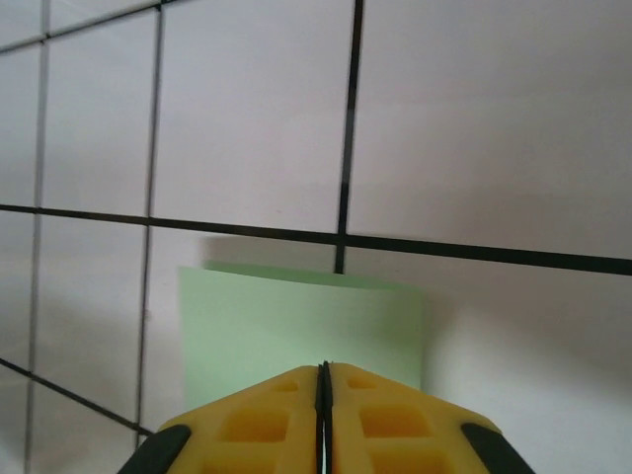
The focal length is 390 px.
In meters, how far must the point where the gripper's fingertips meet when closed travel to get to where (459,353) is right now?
0.046

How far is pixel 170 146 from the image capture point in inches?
6.84

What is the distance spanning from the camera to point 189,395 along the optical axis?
0.553 feet

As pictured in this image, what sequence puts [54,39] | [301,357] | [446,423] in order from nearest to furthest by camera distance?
[446,423]
[301,357]
[54,39]

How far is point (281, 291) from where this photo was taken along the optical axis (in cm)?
14.1

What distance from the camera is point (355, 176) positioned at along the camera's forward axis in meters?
0.131

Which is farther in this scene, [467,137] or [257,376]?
[257,376]

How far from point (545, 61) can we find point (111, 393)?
0.228 meters

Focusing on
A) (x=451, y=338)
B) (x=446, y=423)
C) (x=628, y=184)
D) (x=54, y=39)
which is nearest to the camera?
(x=446, y=423)

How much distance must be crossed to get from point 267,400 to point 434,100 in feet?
0.317

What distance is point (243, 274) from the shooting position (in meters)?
0.154

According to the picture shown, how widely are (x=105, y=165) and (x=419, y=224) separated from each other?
0.162m

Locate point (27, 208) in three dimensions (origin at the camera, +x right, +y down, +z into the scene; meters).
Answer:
(-0.176, -0.020, 0.236)

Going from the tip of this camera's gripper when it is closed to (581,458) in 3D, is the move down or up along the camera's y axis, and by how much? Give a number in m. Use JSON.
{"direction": "down", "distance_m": 0.022}

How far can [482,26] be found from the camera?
111 mm

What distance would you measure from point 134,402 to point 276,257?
111mm

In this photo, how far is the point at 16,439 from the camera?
24.3cm

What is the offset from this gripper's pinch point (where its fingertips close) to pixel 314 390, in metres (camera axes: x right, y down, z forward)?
(-0.002, -0.005, -0.017)

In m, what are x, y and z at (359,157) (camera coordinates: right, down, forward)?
(0.015, -0.028, 0.130)

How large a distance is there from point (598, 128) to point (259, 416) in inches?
4.16

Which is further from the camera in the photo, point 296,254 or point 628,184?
point 296,254

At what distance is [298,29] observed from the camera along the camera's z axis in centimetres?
14.1

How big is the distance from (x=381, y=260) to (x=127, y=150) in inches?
5.43

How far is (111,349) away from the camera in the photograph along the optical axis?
0.196m

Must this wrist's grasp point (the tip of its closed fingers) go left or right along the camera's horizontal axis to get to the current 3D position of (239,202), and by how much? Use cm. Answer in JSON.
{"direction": "left", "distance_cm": 3.2}

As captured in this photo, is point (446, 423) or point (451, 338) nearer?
point (446, 423)

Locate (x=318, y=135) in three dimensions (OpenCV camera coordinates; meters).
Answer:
(0.001, -0.037, 0.137)
